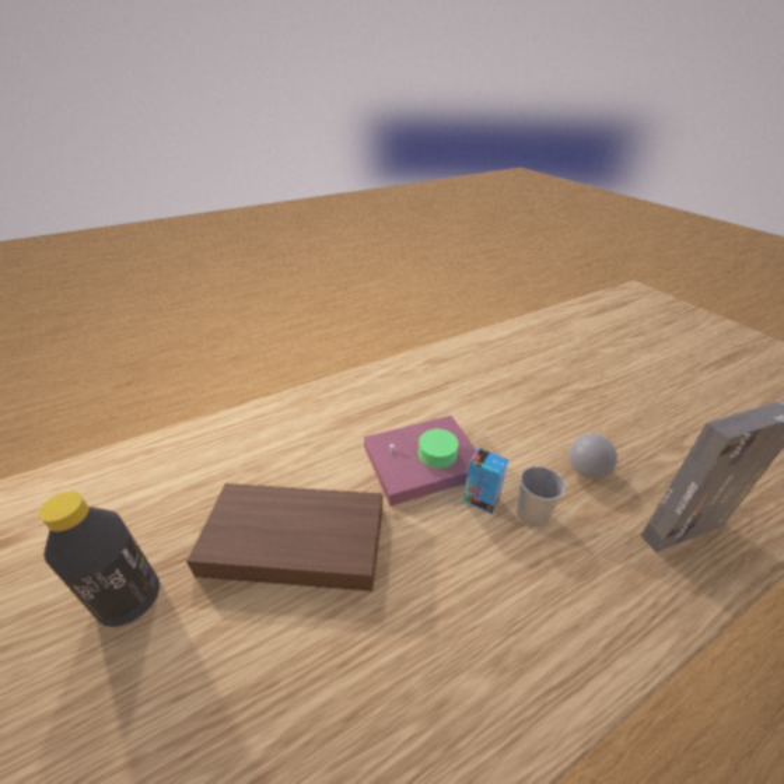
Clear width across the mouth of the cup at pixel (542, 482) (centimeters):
4.5cm
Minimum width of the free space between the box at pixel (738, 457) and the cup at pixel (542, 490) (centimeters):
9.4cm
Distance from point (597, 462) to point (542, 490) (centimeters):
7.6cm
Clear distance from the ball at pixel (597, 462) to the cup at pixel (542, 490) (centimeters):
6.0cm
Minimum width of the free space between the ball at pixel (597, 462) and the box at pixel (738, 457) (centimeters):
7.2cm
